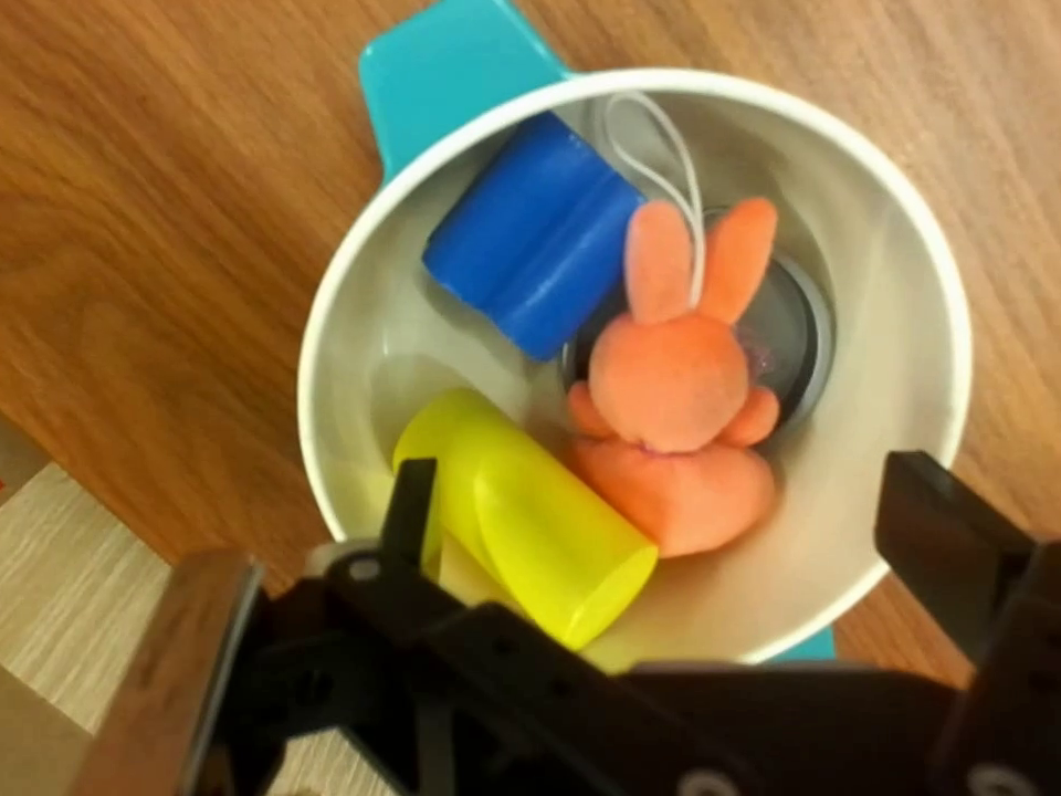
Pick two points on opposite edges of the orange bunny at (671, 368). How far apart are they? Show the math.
Physical size ≈ 7.9 cm
Edges: (671, 205), (673, 556)
Size in the image = √((673 - 671)² + (556 - 205)²) = 351 px
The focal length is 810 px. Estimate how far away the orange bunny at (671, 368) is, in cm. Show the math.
Distance = focal length × physical size / size in the image = 810 × 7.9 / 351 = 18.2 cm
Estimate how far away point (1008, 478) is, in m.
0.230
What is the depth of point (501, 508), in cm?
17.4
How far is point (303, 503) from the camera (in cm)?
22.7
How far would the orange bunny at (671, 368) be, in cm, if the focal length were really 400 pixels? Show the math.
Distance = focal length × physical size / size in the image = 400 × 7.9 / 351 = 9.0 cm
